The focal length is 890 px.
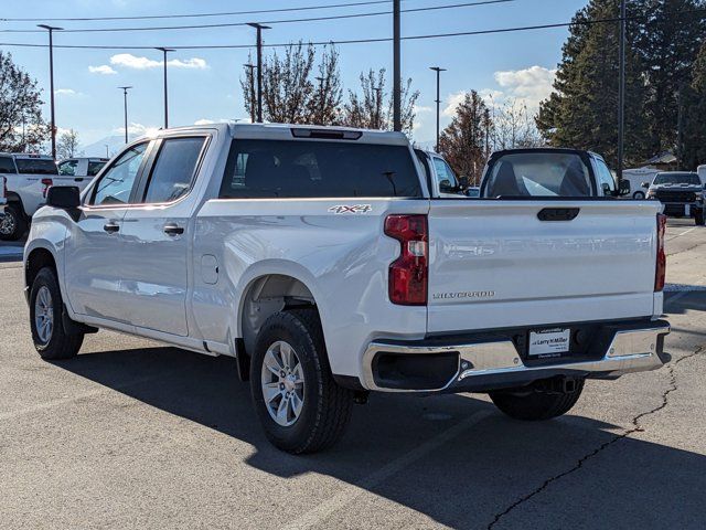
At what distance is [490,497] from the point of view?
4492 millimetres

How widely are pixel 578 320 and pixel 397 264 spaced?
3.96 ft

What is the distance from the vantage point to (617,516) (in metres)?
4.26

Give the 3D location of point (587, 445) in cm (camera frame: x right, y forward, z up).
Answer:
(143, 543, -110)

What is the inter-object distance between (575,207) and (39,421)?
144 inches

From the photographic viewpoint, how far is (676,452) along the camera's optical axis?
5273 millimetres

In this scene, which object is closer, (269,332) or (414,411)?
(269,332)

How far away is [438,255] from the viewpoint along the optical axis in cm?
442

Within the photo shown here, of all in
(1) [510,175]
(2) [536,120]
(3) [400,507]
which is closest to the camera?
(3) [400,507]

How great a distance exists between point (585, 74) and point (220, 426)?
66597 millimetres

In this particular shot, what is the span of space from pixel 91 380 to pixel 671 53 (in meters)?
80.2

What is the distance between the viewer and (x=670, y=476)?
4836mm

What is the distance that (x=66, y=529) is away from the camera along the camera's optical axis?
406cm

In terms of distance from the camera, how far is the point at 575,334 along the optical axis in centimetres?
498

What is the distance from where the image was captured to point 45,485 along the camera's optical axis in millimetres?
4621

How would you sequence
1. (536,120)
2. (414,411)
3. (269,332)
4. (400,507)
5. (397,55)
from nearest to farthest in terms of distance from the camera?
(400,507) < (269,332) < (414,411) < (397,55) < (536,120)

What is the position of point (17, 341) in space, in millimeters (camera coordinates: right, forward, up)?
(-3262, 8648, -745)

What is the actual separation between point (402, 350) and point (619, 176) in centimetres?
2614

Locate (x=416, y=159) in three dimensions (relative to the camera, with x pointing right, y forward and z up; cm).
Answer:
(49, 691, 82)

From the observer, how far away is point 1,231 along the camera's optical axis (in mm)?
21625

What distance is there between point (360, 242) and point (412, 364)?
679 mm

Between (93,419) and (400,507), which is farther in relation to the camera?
(93,419)

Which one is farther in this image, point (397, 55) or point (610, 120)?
point (610, 120)
